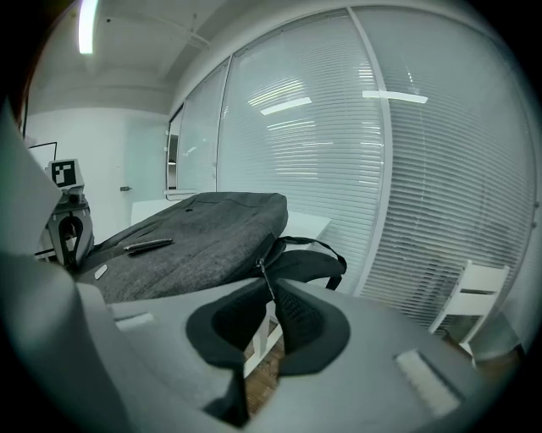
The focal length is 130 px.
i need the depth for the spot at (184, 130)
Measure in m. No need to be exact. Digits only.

1.36

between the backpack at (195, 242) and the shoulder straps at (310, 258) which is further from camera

shoulder straps

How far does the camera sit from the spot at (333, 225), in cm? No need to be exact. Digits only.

56

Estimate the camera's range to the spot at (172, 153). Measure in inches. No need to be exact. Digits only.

82

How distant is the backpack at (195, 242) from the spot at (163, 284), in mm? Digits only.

94

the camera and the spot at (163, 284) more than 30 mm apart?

yes

